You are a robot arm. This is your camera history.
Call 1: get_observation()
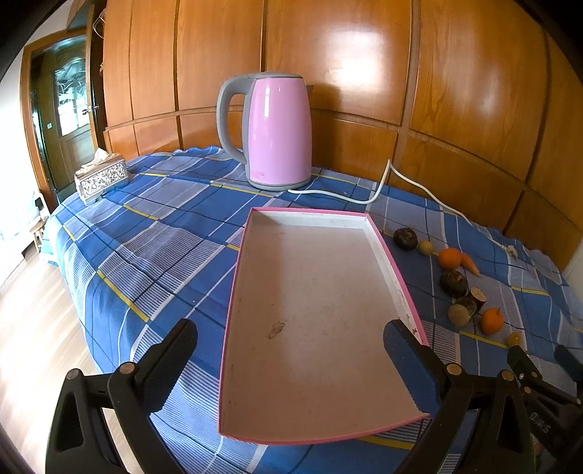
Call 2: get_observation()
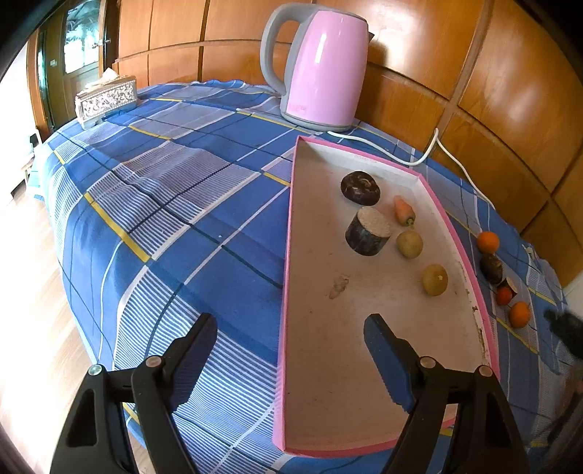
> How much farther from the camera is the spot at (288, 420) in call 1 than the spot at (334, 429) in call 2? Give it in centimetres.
4.6
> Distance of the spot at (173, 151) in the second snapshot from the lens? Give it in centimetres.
25.0
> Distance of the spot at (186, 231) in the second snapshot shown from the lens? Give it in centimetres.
16.8
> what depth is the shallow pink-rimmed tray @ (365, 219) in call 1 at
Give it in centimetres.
33.3
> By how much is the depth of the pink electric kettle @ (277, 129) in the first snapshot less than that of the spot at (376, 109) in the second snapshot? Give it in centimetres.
5.7
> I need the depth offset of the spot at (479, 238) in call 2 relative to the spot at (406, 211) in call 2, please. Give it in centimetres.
3.6
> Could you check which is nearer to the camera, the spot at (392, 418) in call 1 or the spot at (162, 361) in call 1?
spot at (162, 361) in call 1
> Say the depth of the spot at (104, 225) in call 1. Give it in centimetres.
35.0
